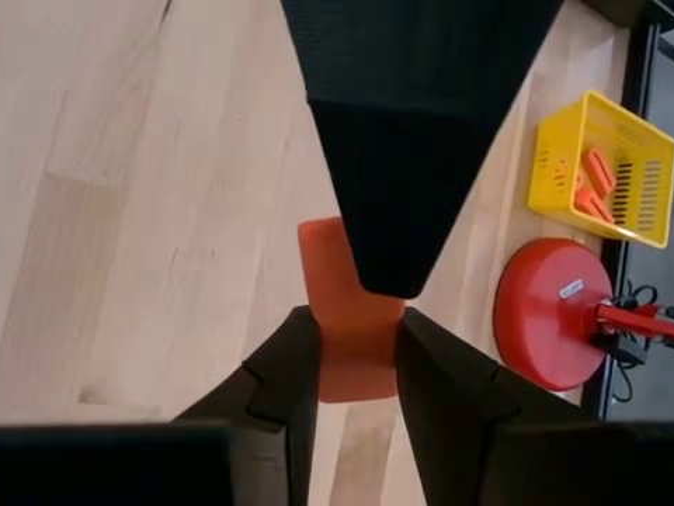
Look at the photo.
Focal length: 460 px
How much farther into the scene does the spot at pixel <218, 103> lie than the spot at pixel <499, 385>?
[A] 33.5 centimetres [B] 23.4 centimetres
[B] 23.4 centimetres
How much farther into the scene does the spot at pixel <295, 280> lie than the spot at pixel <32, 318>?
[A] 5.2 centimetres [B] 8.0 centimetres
[B] 8.0 centimetres
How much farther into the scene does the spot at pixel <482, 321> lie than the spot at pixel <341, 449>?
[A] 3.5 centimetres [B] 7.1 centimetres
[B] 7.1 centimetres
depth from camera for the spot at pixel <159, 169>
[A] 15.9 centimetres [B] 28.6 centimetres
[B] 28.6 centimetres
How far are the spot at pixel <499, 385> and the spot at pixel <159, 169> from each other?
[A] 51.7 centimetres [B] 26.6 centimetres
[B] 26.6 centimetres
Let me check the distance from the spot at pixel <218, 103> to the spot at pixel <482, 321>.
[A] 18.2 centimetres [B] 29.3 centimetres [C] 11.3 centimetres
[B] 29.3 centimetres
